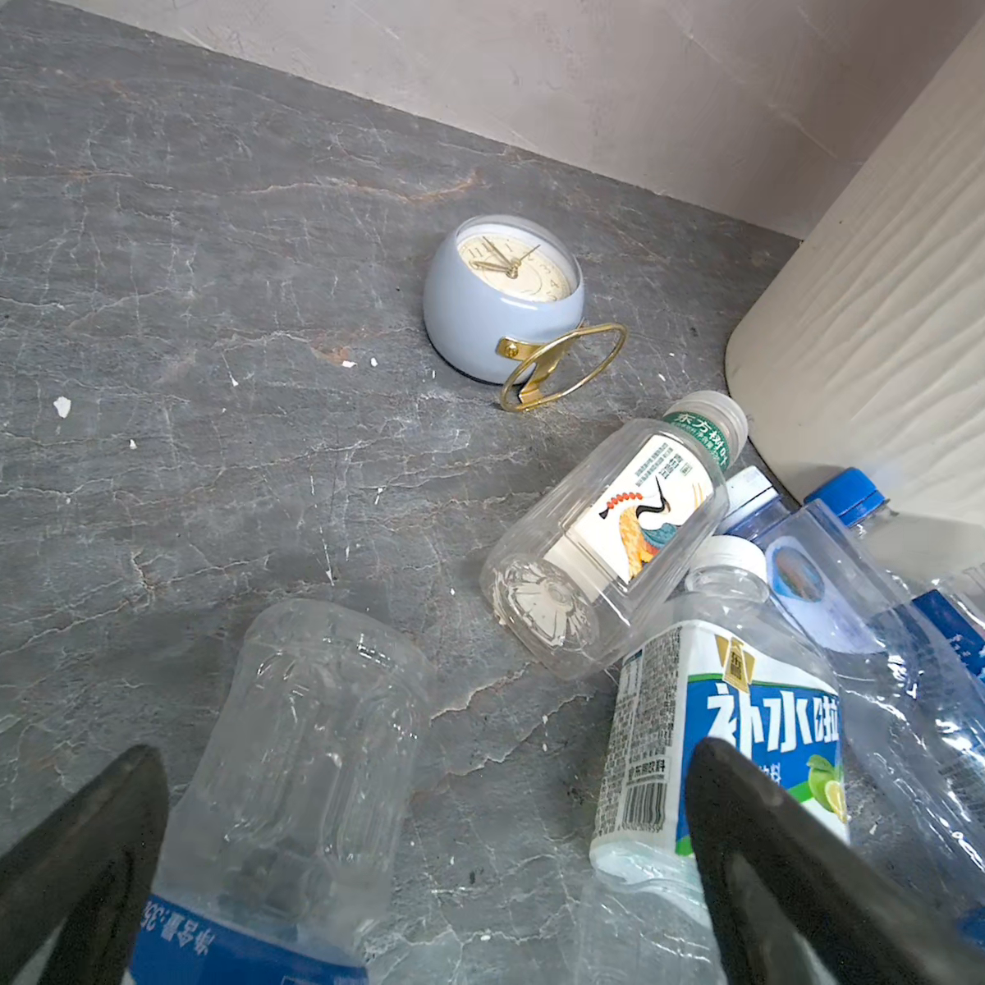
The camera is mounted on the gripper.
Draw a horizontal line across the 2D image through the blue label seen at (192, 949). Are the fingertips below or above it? above
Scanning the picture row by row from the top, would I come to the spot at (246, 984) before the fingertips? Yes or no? no
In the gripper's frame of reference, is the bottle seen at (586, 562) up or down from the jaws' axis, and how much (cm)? 2.8 cm down
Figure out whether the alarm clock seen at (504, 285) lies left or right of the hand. right
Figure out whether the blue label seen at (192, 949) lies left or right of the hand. left
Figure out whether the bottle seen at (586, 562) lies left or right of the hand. right
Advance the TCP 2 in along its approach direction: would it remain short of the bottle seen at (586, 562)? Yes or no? yes
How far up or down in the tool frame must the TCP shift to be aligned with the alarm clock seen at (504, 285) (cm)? 3.8 cm up
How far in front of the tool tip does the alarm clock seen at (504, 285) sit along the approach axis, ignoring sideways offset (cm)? around 22.9 cm
